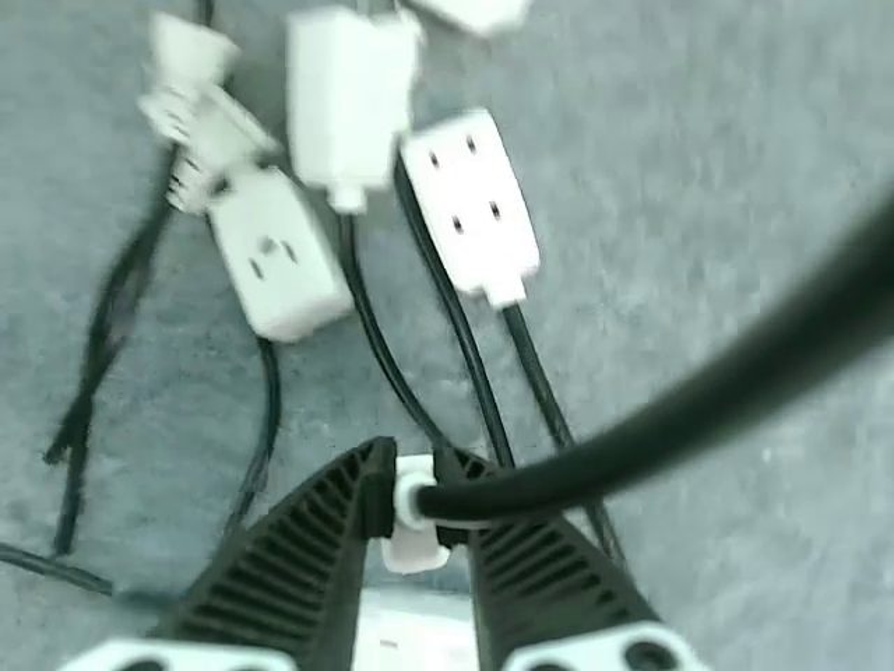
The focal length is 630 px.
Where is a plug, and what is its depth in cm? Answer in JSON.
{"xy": [461, 174], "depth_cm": 18.9}
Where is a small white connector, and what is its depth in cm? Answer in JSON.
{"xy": [352, 62], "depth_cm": 18.6}
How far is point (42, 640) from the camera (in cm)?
21.7
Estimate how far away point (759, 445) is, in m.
0.185
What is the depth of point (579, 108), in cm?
20.5
